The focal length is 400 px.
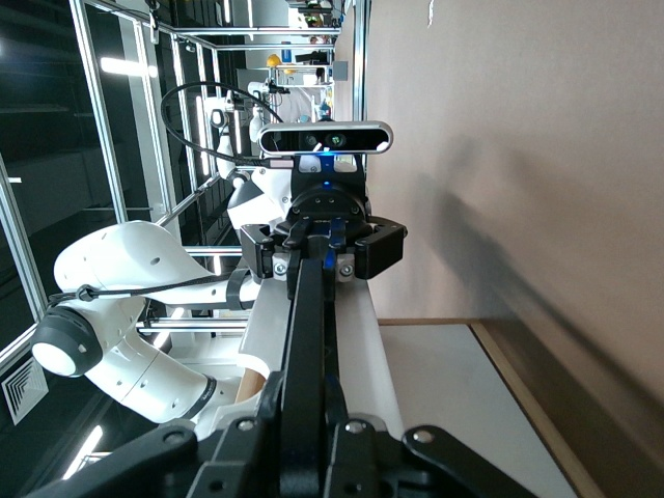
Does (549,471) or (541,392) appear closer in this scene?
(549,471)

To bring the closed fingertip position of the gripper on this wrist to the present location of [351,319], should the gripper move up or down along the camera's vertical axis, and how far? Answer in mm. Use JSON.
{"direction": "up", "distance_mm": 21}

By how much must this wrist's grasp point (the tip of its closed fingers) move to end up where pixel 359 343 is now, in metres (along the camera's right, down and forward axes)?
(0.024, -0.011, 0.047)

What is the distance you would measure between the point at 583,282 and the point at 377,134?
0.182 metres

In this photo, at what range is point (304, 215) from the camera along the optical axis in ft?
1.002

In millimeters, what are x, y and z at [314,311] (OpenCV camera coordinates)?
(-9, 27, 180)

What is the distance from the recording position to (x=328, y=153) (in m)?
0.324

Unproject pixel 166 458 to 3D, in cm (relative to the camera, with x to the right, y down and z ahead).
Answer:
(-4.3, 5.4, 10.3)

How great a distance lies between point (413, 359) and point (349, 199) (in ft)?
0.448

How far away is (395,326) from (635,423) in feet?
0.650

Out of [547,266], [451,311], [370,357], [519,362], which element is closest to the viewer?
[370,357]

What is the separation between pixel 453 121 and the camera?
1.449ft

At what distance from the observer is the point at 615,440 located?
20.4 cm

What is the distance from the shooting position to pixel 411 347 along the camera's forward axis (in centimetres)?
33.5

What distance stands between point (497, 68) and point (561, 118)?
0.111m

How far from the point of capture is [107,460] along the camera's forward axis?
101 mm

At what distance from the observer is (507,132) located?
316 mm

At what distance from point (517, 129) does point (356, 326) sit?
0.652ft

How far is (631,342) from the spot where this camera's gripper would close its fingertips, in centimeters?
15.8

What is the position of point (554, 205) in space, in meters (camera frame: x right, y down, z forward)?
(0.141, -0.029, 0.255)

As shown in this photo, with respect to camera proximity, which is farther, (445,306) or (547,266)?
(445,306)

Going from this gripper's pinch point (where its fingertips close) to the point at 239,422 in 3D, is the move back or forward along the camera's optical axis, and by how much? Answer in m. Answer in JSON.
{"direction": "back", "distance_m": 0.044}

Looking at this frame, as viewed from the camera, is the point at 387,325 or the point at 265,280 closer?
the point at 265,280

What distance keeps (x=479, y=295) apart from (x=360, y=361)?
0.724ft

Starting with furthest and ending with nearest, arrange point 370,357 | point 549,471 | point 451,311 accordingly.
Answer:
point 451,311
point 549,471
point 370,357

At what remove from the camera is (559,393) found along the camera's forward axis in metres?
0.252

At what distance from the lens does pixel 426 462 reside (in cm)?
10.1
